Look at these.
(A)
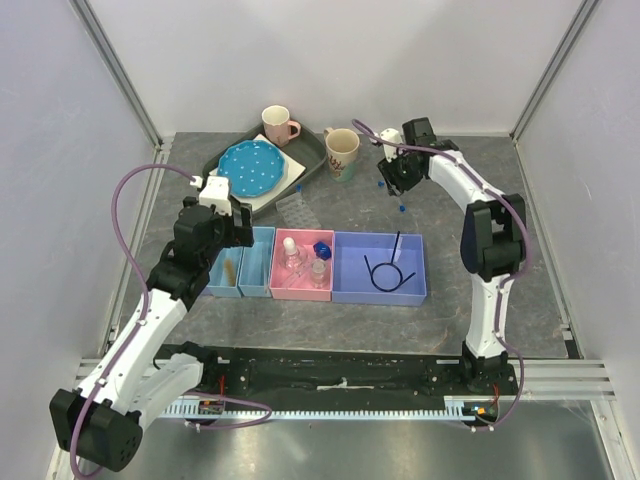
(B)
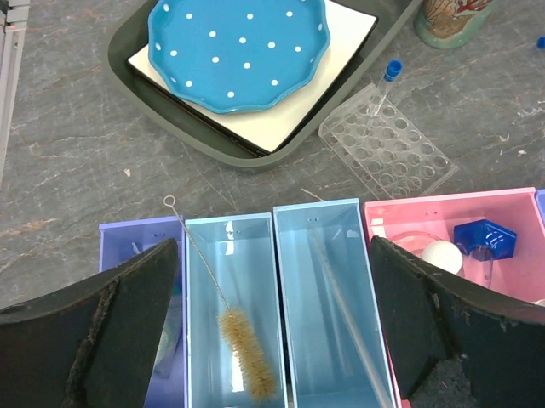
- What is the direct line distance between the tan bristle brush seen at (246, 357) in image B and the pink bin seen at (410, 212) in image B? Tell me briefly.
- The distance is about 0.199 m.
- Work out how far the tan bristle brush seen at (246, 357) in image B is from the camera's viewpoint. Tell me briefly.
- I'd estimate 0.293 m.
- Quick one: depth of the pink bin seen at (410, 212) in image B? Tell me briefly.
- Roughly 0.313 m from the viewpoint.
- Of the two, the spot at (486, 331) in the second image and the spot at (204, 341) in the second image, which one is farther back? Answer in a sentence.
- My answer is the spot at (204, 341) in the second image.
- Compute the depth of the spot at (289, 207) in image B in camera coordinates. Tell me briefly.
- Close to 0.285 m.
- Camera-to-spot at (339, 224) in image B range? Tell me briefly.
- 0.347 m from the camera.
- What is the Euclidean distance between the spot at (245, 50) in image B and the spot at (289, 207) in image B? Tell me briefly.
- Close to 0.197 m.
